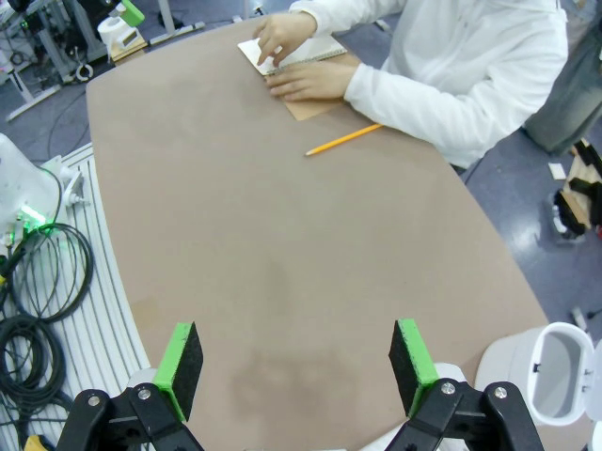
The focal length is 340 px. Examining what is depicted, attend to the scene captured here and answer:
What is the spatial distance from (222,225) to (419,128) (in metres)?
0.384

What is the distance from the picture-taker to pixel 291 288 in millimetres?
485

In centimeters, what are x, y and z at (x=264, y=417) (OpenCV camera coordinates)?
(-4.9, 24.8, 41.2)

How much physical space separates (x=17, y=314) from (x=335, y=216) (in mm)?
707

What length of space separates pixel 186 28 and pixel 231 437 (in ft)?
8.421

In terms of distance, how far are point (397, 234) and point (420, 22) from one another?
0.463m

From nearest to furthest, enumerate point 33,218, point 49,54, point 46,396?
point 46,396
point 33,218
point 49,54

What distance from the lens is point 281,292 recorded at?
482 millimetres

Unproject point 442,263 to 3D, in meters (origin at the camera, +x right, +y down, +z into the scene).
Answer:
(0.224, 0.048, 0.509)

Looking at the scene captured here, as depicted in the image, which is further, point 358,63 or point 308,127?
point 358,63

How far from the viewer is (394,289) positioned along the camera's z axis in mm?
490

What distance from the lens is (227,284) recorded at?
48.3cm

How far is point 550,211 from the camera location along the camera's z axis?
1.631 metres

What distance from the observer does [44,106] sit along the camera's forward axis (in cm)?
174.4

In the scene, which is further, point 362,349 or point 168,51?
point 168,51

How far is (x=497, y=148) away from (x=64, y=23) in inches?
111.66

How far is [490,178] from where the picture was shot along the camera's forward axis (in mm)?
1689

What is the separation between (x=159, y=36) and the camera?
6.775 feet

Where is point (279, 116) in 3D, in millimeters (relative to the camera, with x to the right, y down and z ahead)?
(-39, -218, 609)

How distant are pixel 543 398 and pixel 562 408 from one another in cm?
5.3

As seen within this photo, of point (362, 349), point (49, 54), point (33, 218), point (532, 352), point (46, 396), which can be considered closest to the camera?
point (532, 352)

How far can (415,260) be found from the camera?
50.9 centimetres

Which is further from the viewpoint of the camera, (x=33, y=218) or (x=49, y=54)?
(x=49, y=54)
